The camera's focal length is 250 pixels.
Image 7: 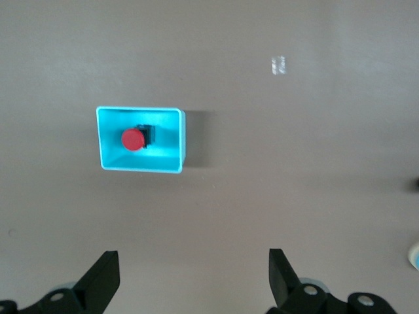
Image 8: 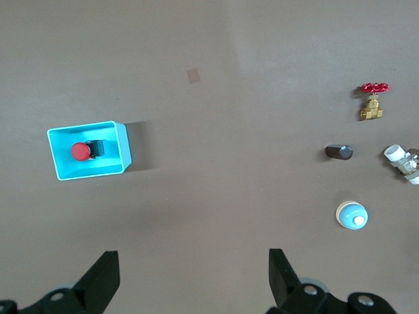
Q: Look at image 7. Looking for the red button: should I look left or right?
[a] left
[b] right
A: [a]
